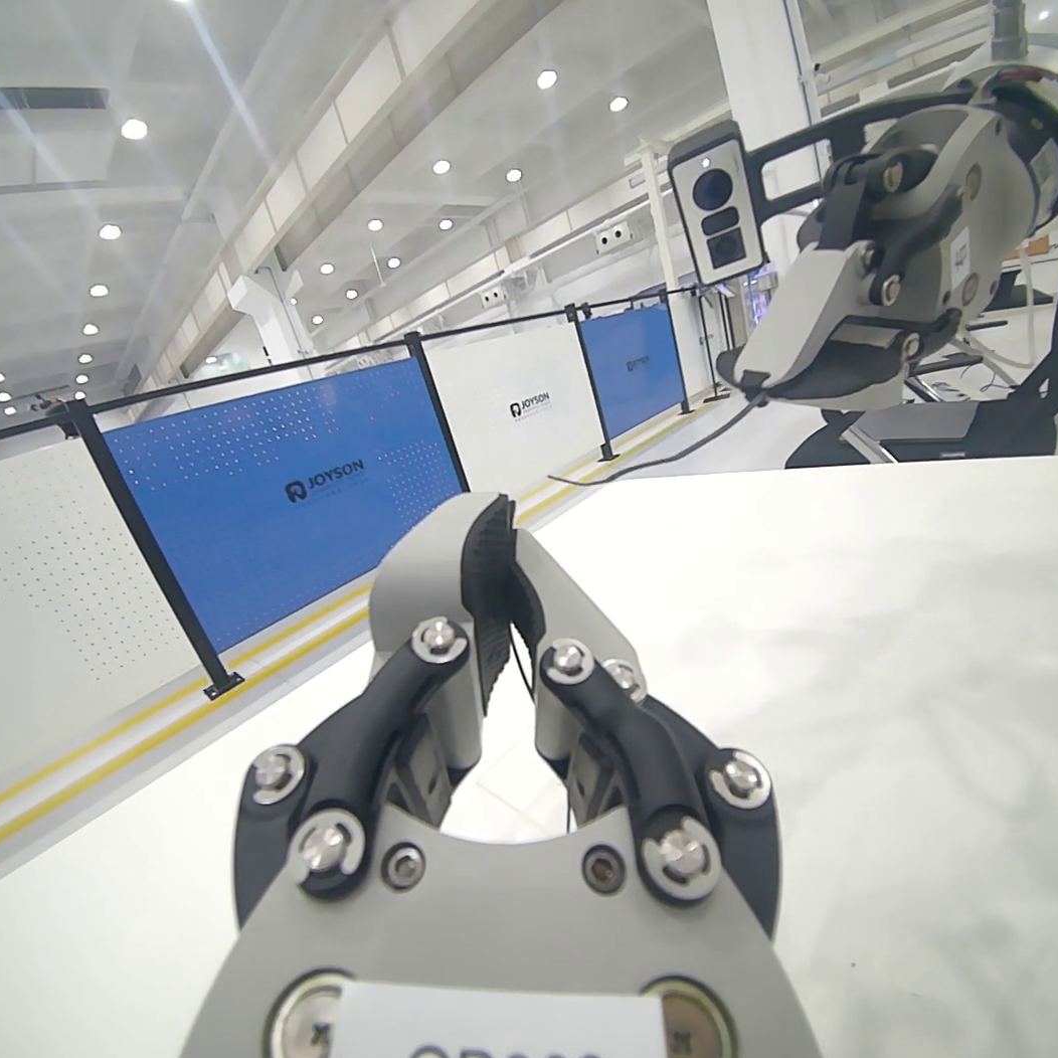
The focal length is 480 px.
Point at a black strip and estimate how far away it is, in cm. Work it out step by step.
Location: (222, 680)
Opposite edges: (67, 407), (226, 690)
Size in the image = √((226 − 67)² + (690 − 407)²) = 325 px
Physical size ≈ 113.7 cm
Distance from the camera = focal length × physical size ÷ size in the image = 480 × 113.7 ÷ 325 = 167.9 cm
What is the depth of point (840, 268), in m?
0.17
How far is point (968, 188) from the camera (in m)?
0.16
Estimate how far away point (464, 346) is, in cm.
272.5
